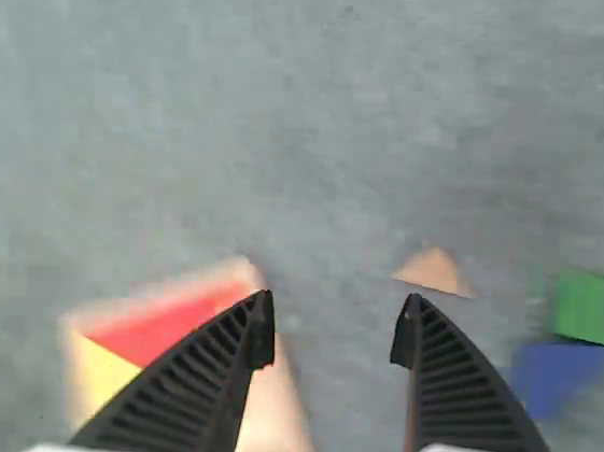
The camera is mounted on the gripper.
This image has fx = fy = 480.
Operator: What distance is the spot at 235,368 from the camera at? (Unit: cm)
Robot: 10.0 cm.
Operator: What distance is the spot at 12,351 from the camera at? (Unit: cm)
Robot: 29.6 cm.
Operator: What distance is the spot at 602,14 from the camera at? (Unit: cm)
Robot: 30.7 cm.
Operator: What distance is the spot at 144,200 from the camera at? (Unit: cm)
Robot: 31.2 cm.
